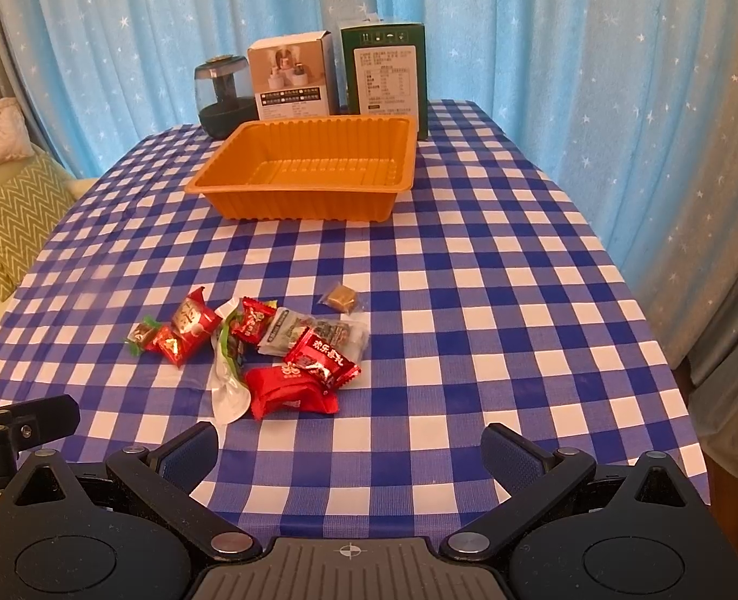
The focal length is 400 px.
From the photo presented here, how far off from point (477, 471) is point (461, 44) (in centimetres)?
85.1

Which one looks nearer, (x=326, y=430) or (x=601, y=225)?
(x=326, y=430)

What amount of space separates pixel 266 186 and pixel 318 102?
326mm

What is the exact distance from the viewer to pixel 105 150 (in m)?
1.19

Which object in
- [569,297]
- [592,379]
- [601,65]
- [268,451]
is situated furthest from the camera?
[601,65]

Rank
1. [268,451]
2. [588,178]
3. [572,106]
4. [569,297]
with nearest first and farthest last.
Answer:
1. [268,451]
2. [569,297]
3. [572,106]
4. [588,178]

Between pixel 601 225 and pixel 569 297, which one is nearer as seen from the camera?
pixel 569 297

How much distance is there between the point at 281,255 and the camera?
0.44 meters

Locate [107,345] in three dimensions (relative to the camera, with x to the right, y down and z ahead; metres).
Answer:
(-0.275, 0.044, 0.359)

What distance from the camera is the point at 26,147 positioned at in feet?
3.28

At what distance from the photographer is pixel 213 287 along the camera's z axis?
1.353 feet

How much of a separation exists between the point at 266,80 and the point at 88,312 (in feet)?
1.63

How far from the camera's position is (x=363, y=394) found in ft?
1.01

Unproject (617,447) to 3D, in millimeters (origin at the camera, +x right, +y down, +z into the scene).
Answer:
(194, 109, 254)

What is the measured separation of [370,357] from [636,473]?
0.901 feet

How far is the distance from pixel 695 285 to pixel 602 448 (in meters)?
1.10

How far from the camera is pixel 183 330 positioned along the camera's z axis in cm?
33.5

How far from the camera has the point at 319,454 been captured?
27.4cm

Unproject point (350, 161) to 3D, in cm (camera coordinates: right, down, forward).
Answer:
(-2.7, -21.0, 58.9)

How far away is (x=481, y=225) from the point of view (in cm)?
46.3

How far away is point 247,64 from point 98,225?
1.385 ft

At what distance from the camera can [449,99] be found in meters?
0.85

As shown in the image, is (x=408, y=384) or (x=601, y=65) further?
(x=601, y=65)
